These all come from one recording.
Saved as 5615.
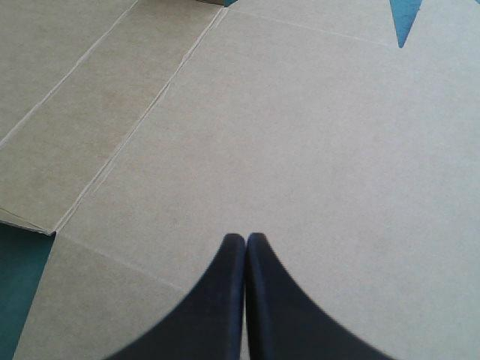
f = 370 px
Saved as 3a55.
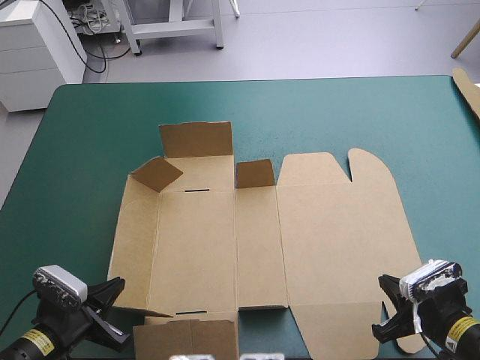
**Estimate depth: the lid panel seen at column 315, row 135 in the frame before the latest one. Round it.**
30 cm.

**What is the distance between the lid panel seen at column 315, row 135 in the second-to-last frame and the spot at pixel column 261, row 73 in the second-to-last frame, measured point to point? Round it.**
8 cm.

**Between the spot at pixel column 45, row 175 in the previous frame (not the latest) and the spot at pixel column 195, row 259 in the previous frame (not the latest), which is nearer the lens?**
The spot at pixel column 195, row 259 in the previous frame (not the latest).

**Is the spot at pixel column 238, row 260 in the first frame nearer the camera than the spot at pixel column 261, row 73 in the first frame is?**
Yes.

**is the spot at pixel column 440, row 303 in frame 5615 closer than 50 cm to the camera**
Yes.

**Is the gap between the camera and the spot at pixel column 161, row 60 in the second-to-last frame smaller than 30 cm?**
No.

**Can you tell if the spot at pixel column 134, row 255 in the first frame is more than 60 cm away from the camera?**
No.

